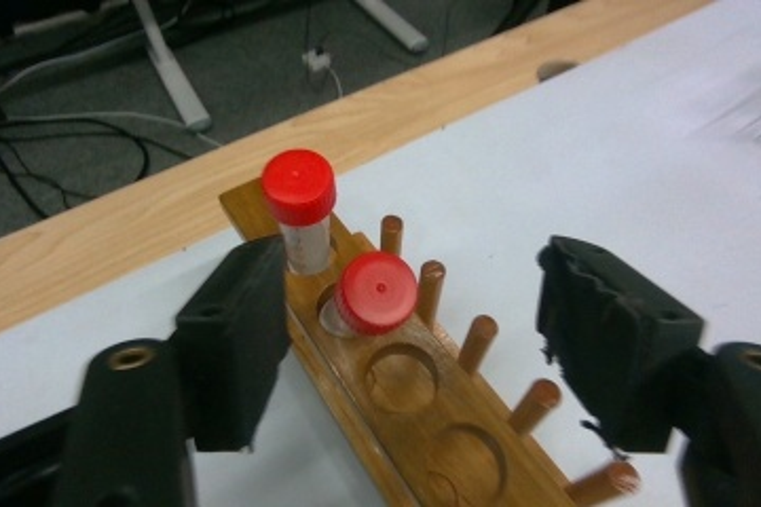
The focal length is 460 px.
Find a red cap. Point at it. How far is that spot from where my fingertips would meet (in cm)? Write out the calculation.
Where the fingertips would meet: at (411, 284), depth: about 11.4 cm
Red cap: at (299, 174), depth: about 13.0 cm
Ahead = object depth - fingertip depth = 13.0 - 11.4 = 1.6 cm
Right of the fingertips: about -3.0 cm
Down from the fingertips: about -3.0 cm
Distance = sqrt(ahead^2 + right^2 + down^2) = sqrt(1.6^2 + (-3.0)^2 + (-3.0)^2) = 4.5 cm
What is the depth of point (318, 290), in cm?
16.1
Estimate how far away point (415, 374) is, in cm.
14.5
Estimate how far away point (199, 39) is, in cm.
159.4
